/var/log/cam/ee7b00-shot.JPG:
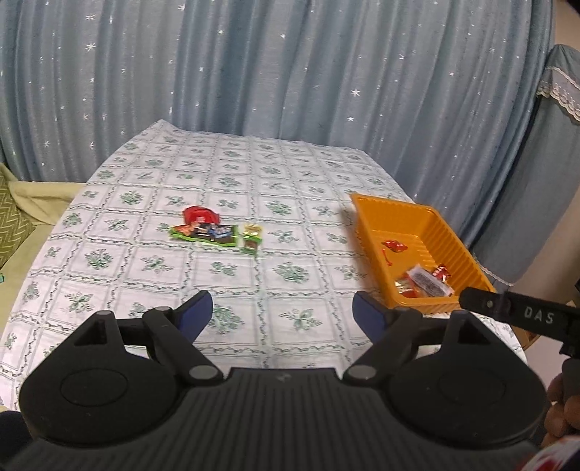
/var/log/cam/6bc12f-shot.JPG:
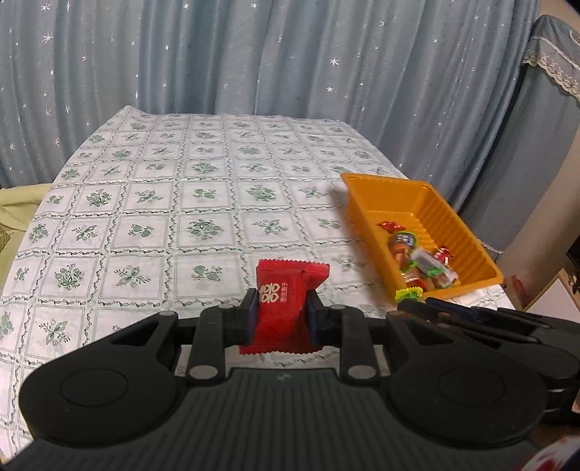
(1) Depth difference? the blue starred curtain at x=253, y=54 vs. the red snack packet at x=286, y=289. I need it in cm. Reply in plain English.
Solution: The additional distance from the camera to the blue starred curtain at x=253, y=54, beyond the red snack packet at x=286, y=289, is 55.6 centimeters.
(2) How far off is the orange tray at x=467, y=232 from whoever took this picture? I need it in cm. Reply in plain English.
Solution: The range from the camera to the orange tray at x=467, y=232 is 39.1 centimeters.
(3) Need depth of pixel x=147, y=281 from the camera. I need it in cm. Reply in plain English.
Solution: Measured from the camera, pixel x=147, y=281 is 30.6 centimeters away.
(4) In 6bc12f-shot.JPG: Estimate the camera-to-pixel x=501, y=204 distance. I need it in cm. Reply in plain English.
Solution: Seen from the camera, pixel x=501, y=204 lies at a depth of 101.9 centimeters.
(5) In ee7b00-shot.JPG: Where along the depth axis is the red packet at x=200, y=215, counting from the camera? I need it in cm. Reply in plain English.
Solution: The depth of the red packet at x=200, y=215 is 45.1 centimeters.
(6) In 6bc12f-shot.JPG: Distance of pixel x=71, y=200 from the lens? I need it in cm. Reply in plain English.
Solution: Relative to the camera, pixel x=71, y=200 sits at a depth of 38.1 centimeters.
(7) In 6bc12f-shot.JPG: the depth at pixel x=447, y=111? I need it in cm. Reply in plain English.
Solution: The distance from the camera to pixel x=447, y=111 is 105.6 centimeters.
